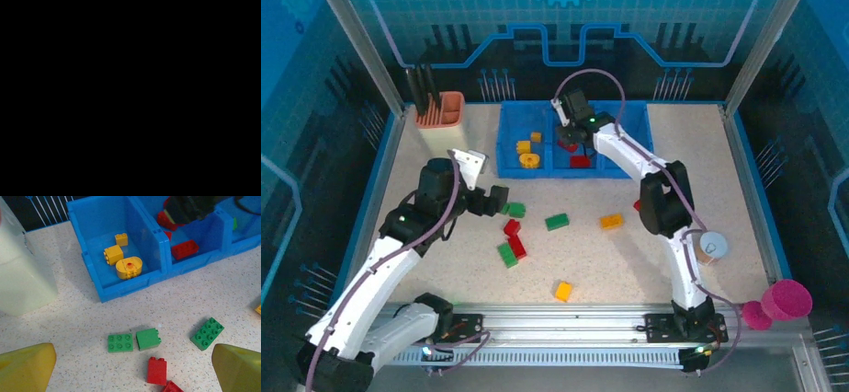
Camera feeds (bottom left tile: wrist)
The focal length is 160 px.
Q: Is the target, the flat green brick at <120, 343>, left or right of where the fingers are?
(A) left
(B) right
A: A
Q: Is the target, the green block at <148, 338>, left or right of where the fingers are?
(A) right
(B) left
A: A
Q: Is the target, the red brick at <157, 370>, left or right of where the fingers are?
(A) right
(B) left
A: A
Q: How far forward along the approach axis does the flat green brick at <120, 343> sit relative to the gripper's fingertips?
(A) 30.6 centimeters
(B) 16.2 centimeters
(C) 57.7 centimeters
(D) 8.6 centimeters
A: B
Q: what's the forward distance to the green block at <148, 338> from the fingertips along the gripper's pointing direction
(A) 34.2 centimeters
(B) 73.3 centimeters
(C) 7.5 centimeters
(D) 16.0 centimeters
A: D
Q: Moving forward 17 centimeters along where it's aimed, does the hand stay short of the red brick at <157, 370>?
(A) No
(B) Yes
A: A
